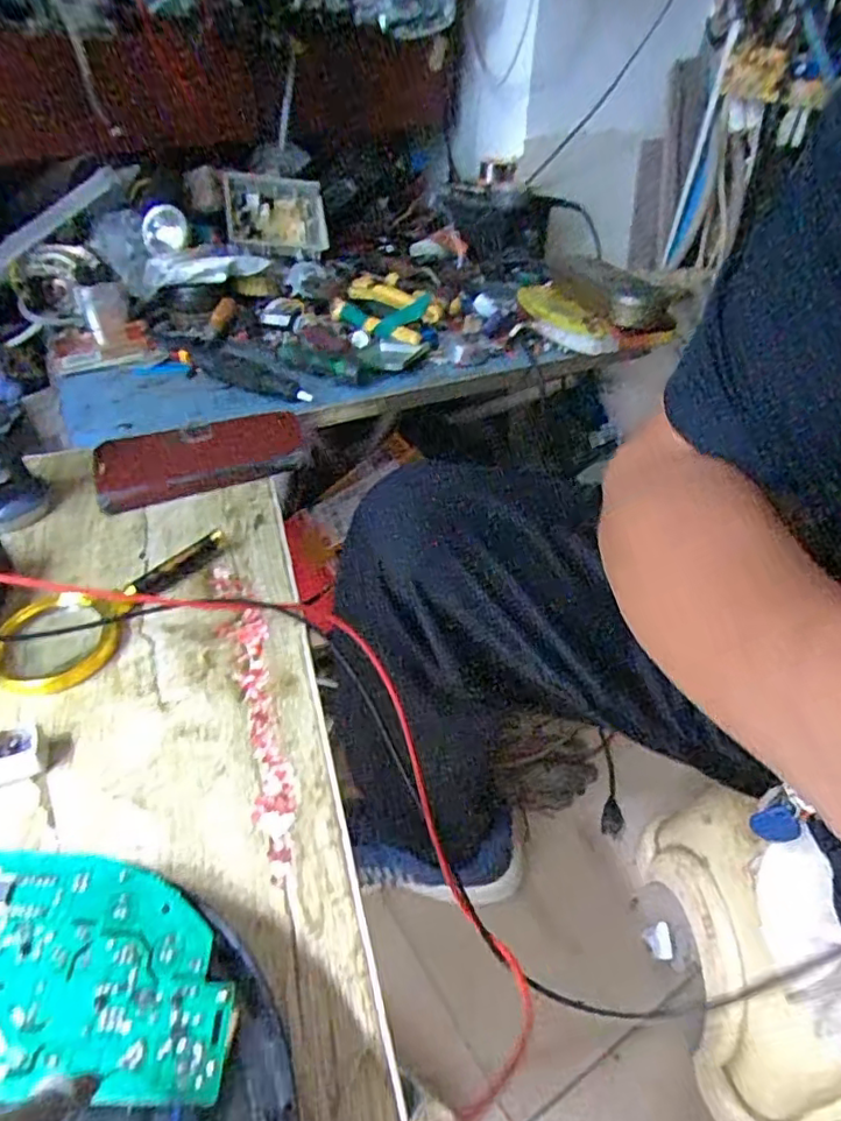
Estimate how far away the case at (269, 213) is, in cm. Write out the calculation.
Edge pixels: (225, 213), (324, 213)
Actual size ≈ 12.7 cm
Apparent size = 324 - 225 = 99 px
Focal length ≈ 650 px
Depth = focal length · actual size / apparent size = 650 · 12.7 / 99 = 83.4 cm
